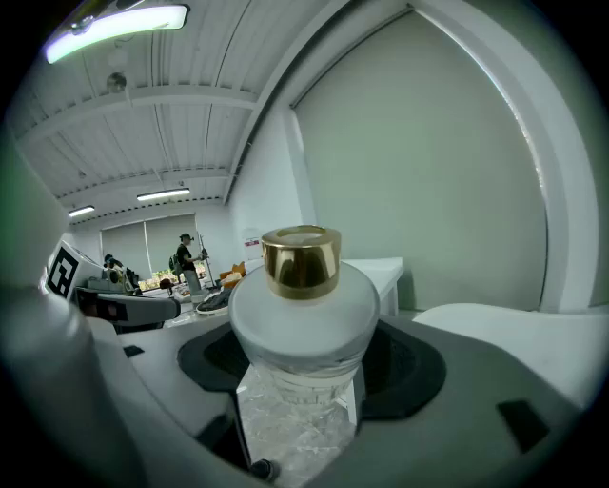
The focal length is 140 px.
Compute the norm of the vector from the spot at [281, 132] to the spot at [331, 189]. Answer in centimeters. Best guess: 94.1cm.
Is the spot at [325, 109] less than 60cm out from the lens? no
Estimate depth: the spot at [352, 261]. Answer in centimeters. Somewhere near 97.0cm.
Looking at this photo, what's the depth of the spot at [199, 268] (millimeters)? The camera is 3840mm from the spot at [199, 268].
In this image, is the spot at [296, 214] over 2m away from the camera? no
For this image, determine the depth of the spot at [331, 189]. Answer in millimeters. I'd estimate 1194mm.
